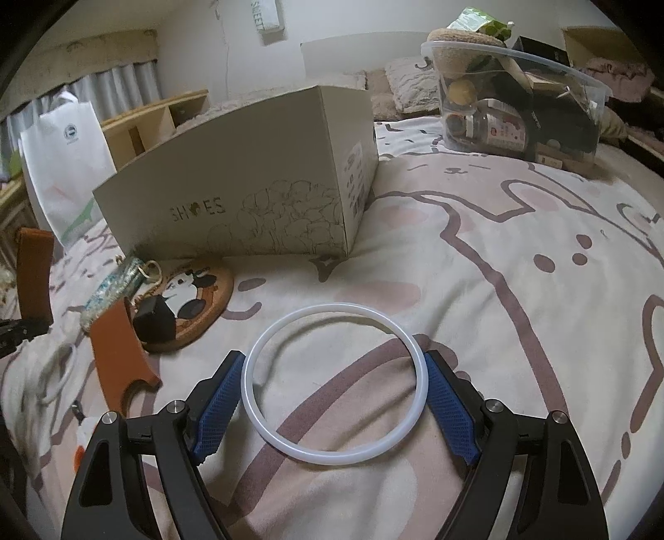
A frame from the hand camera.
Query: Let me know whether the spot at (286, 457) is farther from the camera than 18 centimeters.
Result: nope
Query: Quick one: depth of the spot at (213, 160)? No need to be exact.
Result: Close to 15 centimeters.
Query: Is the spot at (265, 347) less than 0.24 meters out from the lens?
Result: yep
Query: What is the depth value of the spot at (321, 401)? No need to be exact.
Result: Somewhere near 10 centimeters.
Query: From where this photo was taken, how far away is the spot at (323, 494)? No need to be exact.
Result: Close to 7 centimeters.
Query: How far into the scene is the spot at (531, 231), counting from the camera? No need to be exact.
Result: About 17 centimeters from the camera.
